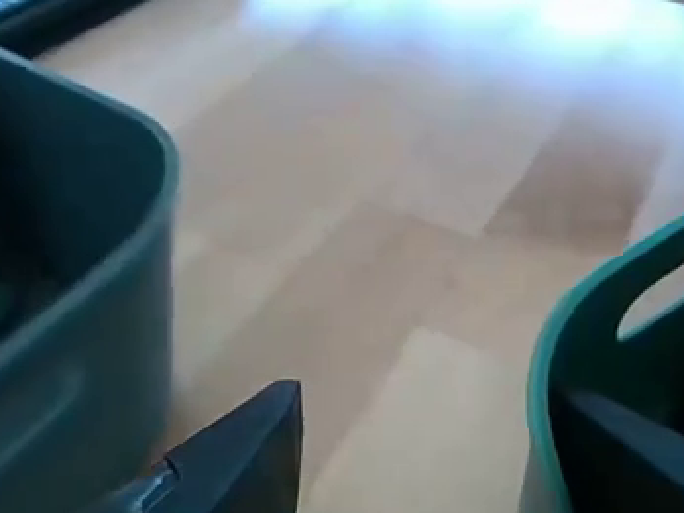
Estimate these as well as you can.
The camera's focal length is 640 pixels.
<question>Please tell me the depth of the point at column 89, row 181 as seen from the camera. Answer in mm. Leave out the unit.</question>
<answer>168</answer>
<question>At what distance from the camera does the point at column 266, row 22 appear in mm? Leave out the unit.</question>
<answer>353</answer>
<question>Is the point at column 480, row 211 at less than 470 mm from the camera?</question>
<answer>Yes.</answer>
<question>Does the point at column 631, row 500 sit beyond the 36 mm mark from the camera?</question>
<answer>Yes.</answer>
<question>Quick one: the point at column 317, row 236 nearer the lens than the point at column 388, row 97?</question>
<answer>Yes.</answer>
